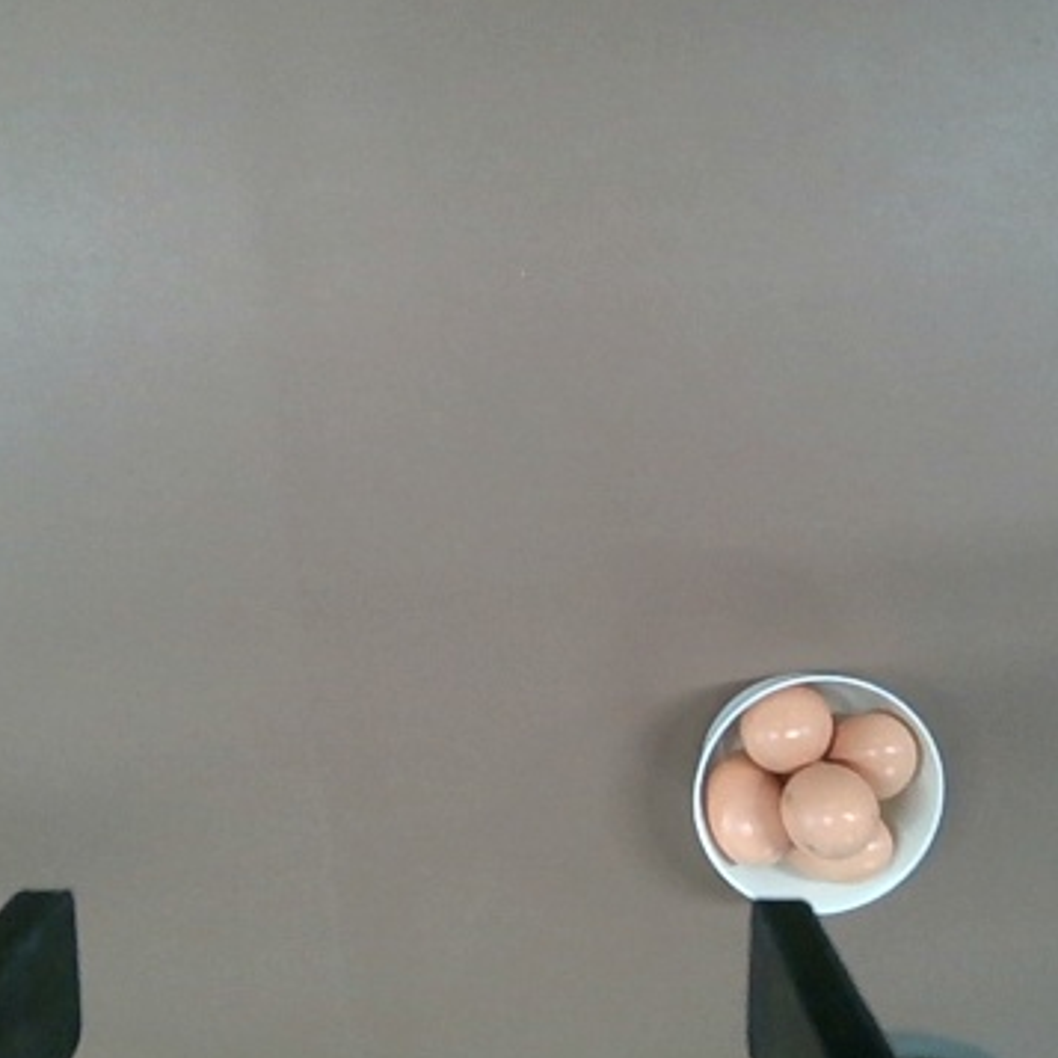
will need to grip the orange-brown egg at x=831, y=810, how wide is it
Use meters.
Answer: 0.043
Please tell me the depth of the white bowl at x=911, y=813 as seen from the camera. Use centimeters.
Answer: 54.7
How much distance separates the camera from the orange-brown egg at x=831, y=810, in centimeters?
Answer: 51.5
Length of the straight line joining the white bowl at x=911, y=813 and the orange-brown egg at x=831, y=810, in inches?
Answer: 2.3
